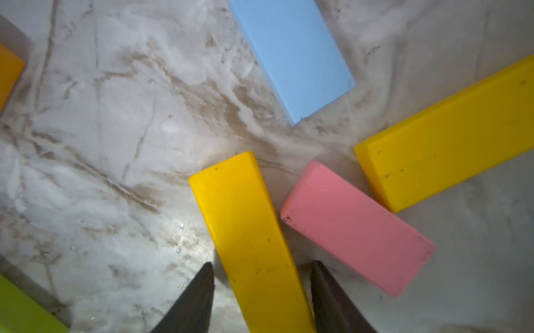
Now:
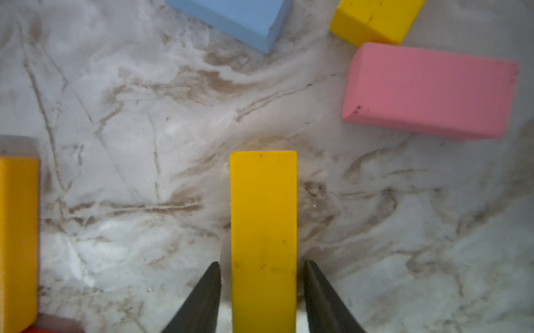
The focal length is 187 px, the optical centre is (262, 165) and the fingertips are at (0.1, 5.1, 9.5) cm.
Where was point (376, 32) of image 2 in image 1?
[384, 189]
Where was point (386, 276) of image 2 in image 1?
out of view
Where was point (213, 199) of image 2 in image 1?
[171, 213]
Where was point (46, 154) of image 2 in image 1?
[34, 65]
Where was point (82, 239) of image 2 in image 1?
[32, 166]
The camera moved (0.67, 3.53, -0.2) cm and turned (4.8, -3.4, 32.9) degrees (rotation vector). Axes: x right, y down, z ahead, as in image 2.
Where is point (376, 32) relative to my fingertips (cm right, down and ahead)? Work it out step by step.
Match in image 1: (384, 189)
Lens distortion: small, but non-square pixels can throw off triangulation
Estimated depth ≈ 7.8 cm
Right of the camera ≈ 4.7 cm
Down from the camera ≈ -5.2 cm
From the fingertips = (right, down, depth) − fingertips = (4.7, -5.2, 7.8) − (0.1, 5.1, 9.5) = (4.6, -10.3, -1.7) cm
If I closed now, would that point be between the fingertips? no
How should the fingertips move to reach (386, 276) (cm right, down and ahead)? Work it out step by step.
Match in image 1: out of view, so can't triangulate
Estimated depth ≈ 9.4 cm
Right of the camera ≈ 6.2 cm
Down from the camera ≈ 5.2 cm
From the fingertips = (right, down, depth) − fingertips = (6.2, 5.2, 9.4) − (0.1, 5.1, 9.5) = (6.1, 0.1, -0.1) cm
If I closed now, would that point be between the fingertips? no
